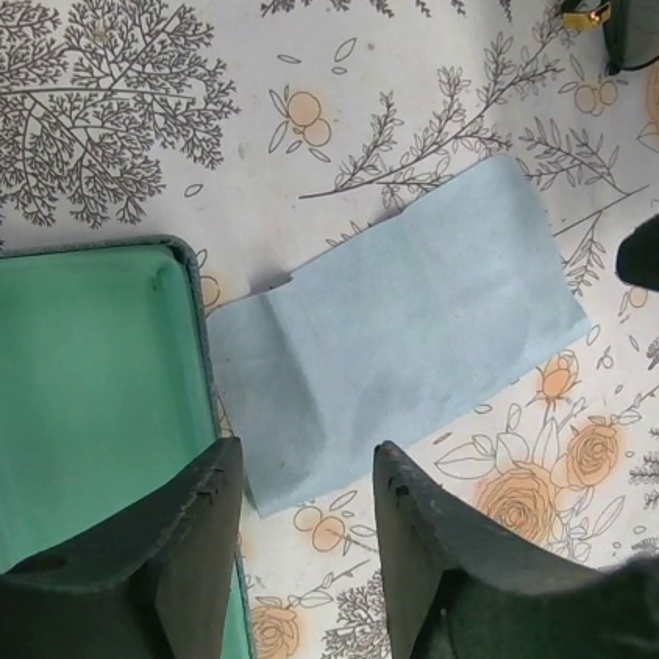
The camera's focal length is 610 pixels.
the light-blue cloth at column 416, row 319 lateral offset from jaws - Right: 3.6cm.
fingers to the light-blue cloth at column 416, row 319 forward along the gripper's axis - 6.5cm.
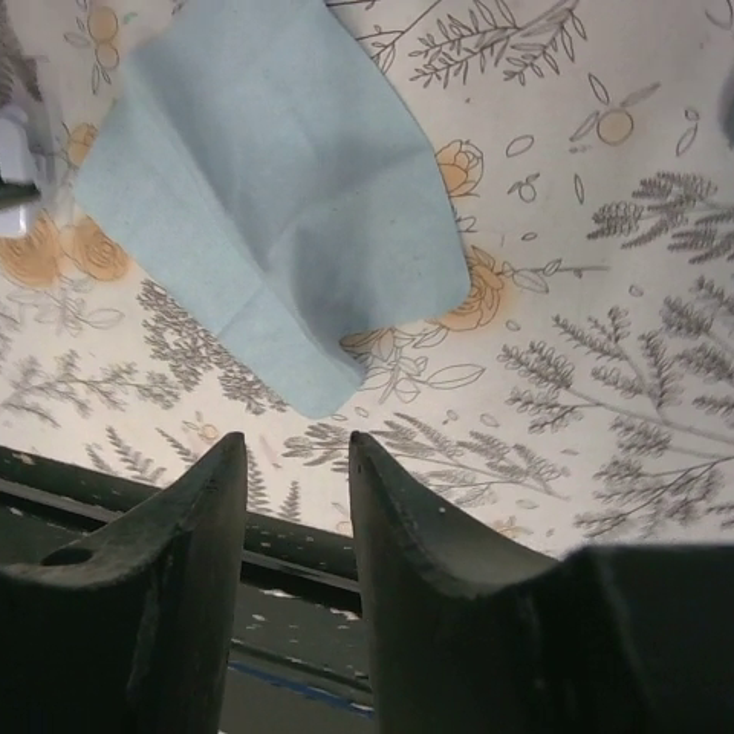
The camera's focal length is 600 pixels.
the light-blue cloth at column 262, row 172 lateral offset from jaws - Left: 1.2cm.
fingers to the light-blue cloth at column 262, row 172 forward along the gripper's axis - 10.9cm.
